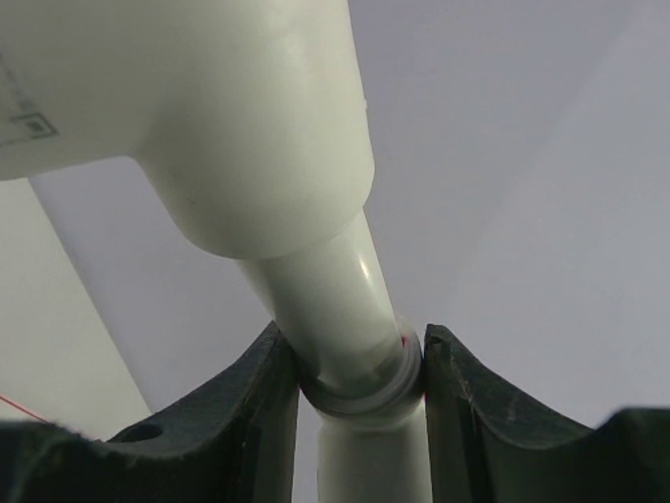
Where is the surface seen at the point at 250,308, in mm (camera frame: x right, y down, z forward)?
(-112, 77, 711)

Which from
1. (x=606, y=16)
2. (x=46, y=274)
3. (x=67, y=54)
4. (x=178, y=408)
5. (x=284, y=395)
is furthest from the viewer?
(x=46, y=274)

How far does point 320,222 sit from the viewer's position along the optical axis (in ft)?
0.30

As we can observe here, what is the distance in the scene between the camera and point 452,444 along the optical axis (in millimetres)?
88

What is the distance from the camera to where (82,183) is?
2.103ft

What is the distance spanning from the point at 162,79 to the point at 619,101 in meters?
0.65

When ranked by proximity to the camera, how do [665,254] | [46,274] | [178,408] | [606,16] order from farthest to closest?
[665,254], [46,274], [606,16], [178,408]

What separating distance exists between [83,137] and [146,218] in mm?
612

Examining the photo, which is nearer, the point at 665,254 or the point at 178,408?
the point at 178,408

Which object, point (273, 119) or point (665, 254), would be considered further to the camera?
point (665, 254)

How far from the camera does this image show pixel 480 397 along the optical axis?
0.292 feet

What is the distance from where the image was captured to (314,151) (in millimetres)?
82

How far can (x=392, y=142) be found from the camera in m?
0.61

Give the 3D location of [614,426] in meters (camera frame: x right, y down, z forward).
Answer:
(0.021, 0.013, 0.037)

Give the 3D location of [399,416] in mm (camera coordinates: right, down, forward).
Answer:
(17, 44, 136)

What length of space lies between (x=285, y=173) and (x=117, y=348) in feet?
2.37

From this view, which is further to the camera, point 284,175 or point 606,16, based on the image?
point 606,16

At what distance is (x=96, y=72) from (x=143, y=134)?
1.1 cm

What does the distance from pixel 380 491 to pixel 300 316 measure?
0.06 m

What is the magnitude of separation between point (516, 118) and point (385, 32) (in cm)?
17.9

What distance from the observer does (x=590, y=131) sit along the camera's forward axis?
608 mm

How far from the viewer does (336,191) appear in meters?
0.09

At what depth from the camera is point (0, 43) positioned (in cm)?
6.8
